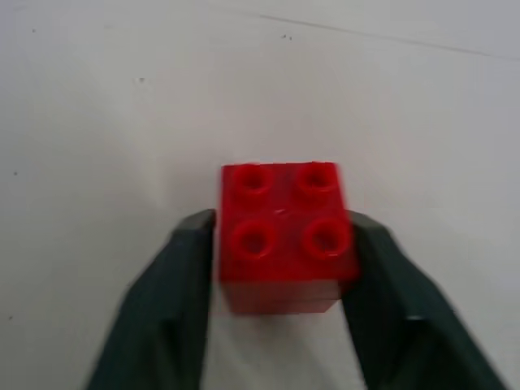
the red cube grasp width = 0.032 m.
the red cube camera range = 0.078 m.
